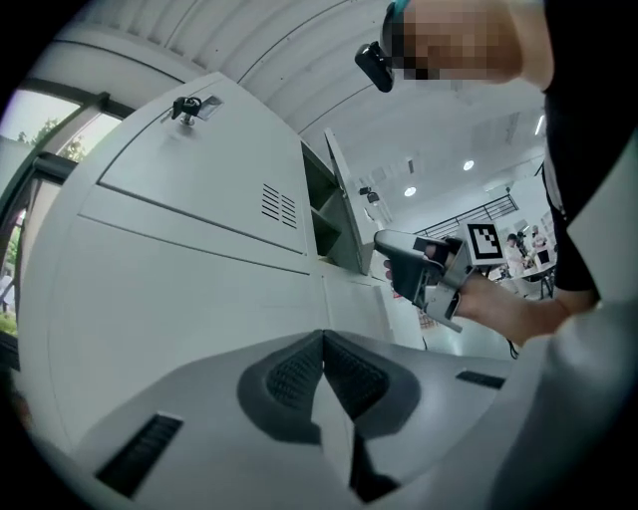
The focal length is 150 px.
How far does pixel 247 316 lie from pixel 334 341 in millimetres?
88

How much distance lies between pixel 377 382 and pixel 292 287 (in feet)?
0.498

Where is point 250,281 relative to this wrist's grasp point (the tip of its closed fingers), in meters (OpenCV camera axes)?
(-0.079, -0.027, 0.037)

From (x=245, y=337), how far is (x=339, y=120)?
1.806m

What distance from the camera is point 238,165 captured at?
0.587ft

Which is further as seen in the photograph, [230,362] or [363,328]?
[363,328]

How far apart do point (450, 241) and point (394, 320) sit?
0.532 meters

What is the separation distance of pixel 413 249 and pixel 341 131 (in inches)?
67.90

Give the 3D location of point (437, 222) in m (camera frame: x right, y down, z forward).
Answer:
(4.354, -1.224, 4.687)

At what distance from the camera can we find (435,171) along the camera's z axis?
3867mm

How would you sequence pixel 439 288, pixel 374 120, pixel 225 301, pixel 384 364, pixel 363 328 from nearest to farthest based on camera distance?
pixel 384 364 → pixel 225 301 → pixel 439 288 → pixel 363 328 → pixel 374 120

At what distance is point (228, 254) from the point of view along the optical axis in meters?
0.136

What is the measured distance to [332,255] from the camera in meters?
0.554

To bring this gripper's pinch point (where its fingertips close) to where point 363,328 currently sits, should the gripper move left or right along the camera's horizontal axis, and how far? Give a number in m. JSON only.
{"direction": "right", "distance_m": 0.093}

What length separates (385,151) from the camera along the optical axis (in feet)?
4.287

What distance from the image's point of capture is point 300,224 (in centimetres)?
25.7

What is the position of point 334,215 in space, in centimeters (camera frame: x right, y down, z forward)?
(6.1, -16.1, 59.2)

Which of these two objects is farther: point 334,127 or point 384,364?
point 334,127

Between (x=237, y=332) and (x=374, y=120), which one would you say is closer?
(x=237, y=332)

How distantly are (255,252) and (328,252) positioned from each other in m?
0.418

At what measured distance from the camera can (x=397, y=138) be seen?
1.309m

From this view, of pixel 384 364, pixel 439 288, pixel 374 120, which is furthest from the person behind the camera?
pixel 374 120

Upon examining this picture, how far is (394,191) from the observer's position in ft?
16.172

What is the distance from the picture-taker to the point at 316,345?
0.315ft

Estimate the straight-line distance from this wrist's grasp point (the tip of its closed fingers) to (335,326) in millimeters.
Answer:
144

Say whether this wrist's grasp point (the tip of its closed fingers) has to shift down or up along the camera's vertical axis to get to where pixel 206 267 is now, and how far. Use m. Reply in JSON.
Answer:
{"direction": "up", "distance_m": 0.043}

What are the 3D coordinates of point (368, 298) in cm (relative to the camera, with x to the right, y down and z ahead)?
(13.9, 12.2, 40.8)
